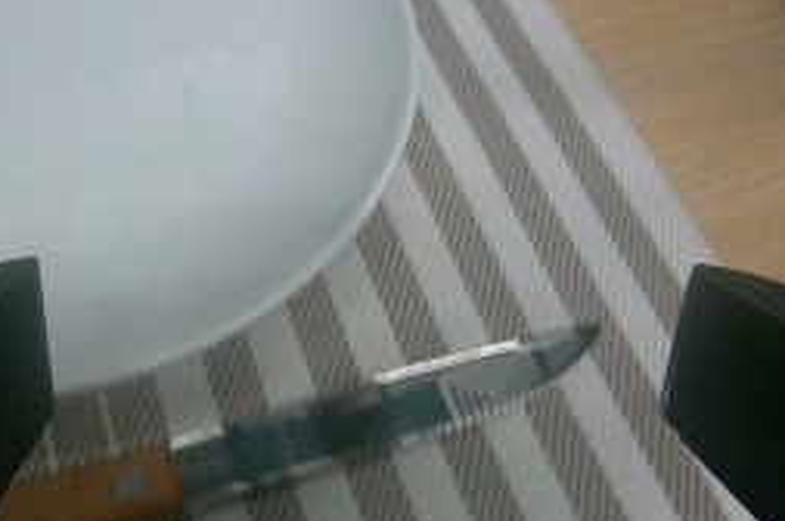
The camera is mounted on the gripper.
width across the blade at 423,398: 15mm
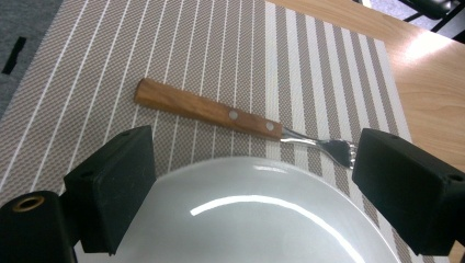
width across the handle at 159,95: 13mm
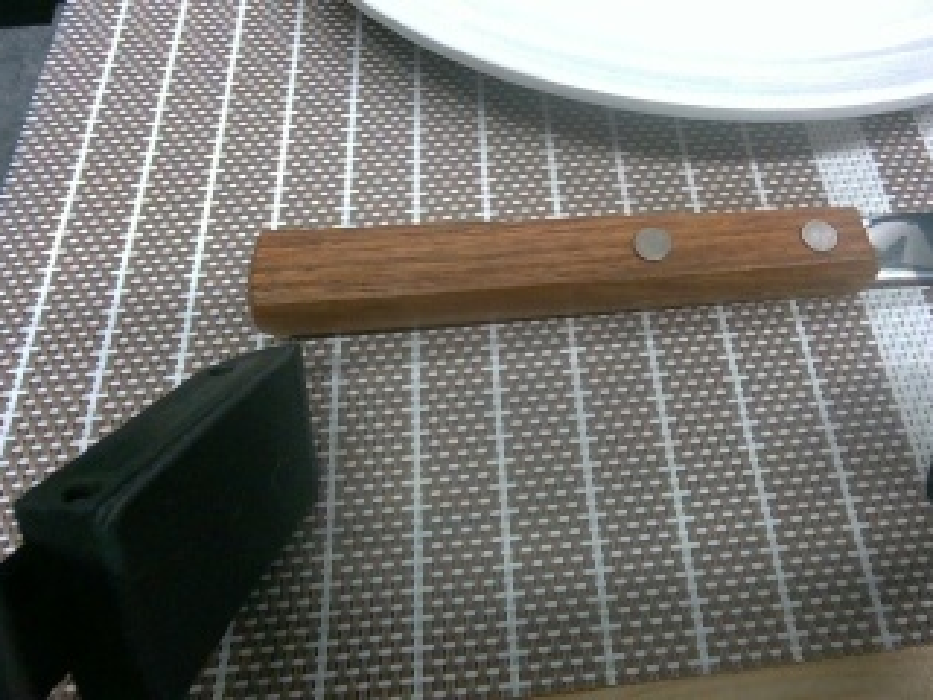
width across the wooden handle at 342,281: 15mm
